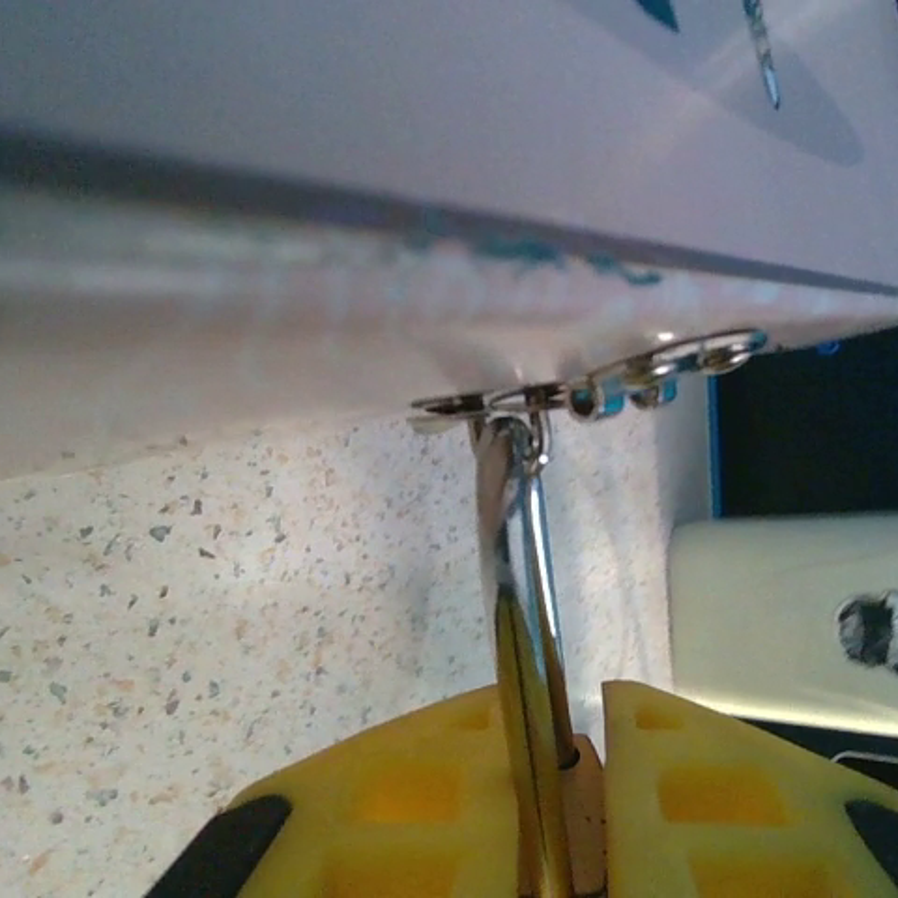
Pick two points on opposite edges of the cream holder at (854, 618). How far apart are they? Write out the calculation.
Physical span ≈ 12.2 cm
Edge pixels: (859, 515), (866, 732)
Span in pixels = √((866 − 859)² + (732 − 515)²) = 217 px
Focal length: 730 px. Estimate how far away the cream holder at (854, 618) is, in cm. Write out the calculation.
Depth = focal length × physical span / span in pixels = 730 × 12.2 / 217 = 41.0 cm
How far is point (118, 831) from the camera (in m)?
0.133
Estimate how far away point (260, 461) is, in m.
0.169
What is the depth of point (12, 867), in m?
0.117
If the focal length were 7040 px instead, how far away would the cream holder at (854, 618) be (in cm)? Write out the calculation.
Depth = focal length × physical span / span in pixels = 7040 × 12.2 / 217 = 395.8 cm
